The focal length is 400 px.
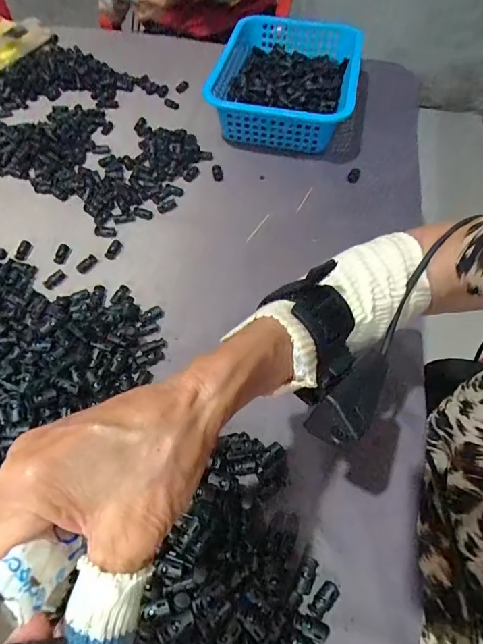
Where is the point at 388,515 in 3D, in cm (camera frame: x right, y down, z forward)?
(13.1, 17.3, 35.8)

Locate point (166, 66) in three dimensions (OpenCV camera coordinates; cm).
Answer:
(-17.0, -58.2, 91.3)

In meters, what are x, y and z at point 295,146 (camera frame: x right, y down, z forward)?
(0.086, -0.277, 0.634)

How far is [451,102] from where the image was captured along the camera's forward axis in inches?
75.08

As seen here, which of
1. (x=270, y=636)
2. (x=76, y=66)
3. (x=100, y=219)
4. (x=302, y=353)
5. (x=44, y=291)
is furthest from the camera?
(x=76, y=66)

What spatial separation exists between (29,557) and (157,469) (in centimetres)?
5.0

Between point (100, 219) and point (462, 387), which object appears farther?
point (100, 219)

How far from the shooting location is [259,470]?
0.38 meters

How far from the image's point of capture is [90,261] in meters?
0.52

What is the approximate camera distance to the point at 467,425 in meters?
0.30

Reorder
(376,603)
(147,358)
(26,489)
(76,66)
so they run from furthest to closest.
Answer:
(76,66), (147,358), (376,603), (26,489)

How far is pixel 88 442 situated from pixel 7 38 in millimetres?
926

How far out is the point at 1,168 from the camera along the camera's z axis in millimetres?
610

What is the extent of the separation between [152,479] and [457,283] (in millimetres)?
222

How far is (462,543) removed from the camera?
1.030 ft

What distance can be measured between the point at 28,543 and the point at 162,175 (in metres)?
0.54

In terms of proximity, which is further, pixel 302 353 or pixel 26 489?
pixel 302 353

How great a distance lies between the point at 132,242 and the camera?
53.5 cm

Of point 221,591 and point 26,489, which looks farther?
point 221,591

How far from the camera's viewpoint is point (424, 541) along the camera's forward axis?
12.83 inches

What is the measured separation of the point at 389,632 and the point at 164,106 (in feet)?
2.56

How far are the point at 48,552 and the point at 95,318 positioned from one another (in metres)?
0.33

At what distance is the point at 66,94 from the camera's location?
2.363 ft
